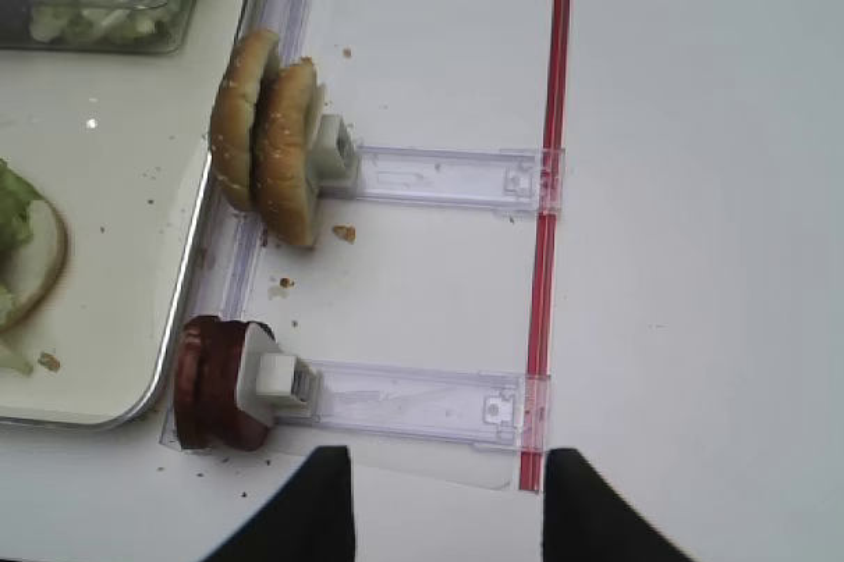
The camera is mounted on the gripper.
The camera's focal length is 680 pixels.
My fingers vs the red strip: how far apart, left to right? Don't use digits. Right by five centimetres
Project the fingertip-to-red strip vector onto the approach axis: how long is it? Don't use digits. Twenty-four centimetres
